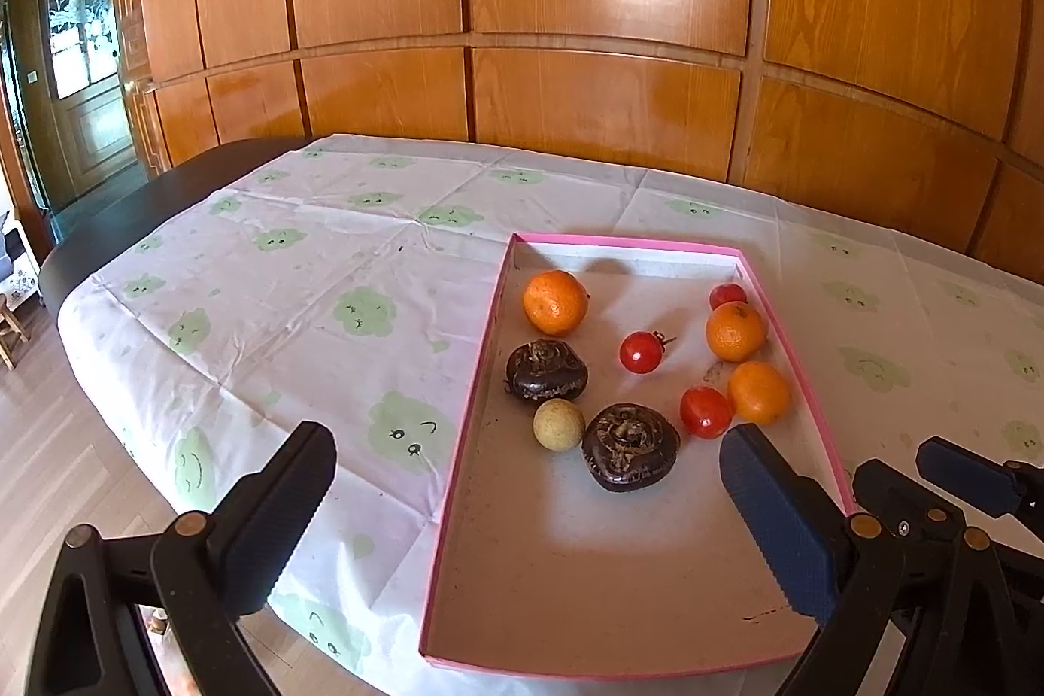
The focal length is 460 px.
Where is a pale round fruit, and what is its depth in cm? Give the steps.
Location: (557, 420)
Opposite edges: (533, 425), (584, 425)
Size in the image = 584 - 533 = 51 px
True size: about 2.5 cm
Distance = focal length * true size / size in the image = 460 * 2.5 / 51 = 22.5 cm
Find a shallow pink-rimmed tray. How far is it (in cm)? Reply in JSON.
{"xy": [557, 577], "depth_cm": 17.3}
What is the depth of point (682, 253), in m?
0.351
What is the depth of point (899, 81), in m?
0.375
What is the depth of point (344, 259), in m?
0.397
